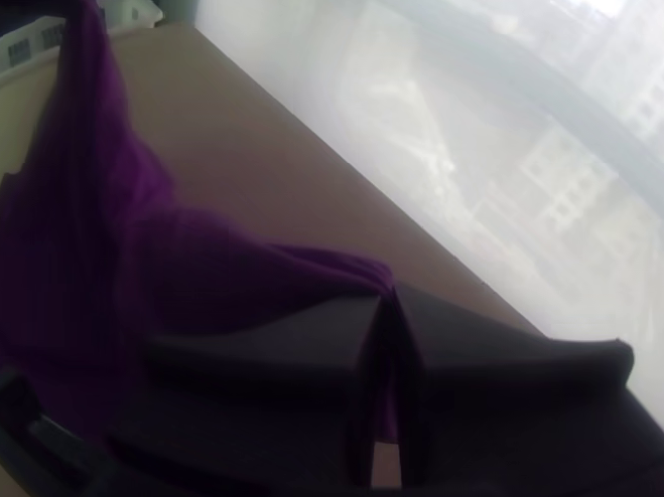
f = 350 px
Identify whichever of the surface at (x=442, y=342) and the surface at (x=619, y=32) lies farther from the camera.
[a] the surface at (x=442, y=342)
[b] the surface at (x=619, y=32)
Answer:
b
Give me the range from the camera to the surface at (x=575, y=186).
[a] 46.0 cm
[b] 148.9 cm
[c] 82.7 cm
Answer:
a
How far off is the surface at (x=200, y=169) from whoever took this picture?
[a] 60.1 cm
[b] 91.2 cm
[c] 39.7 cm
Answer:
c
Checking: how far is the surface at (x=328, y=163) from my camera right now?
[a] 19.3 cm
[b] 44.9 cm
[c] 29.4 cm
[d] 12.6 cm
Answer:
b
The surface at (x=204, y=188) — depth?
[a] 85.9 cm
[b] 25.6 cm
[c] 57.4 cm
[d] 38.4 cm
Answer:
d
If I drew a straight line from the surface at (x=627, y=44) to the surface at (x=619, y=32), how long would it be?
[a] 0.2 cm
[b] 1.0 cm
[c] 2.2 cm
[d] 0.5 cm
Answer:
c
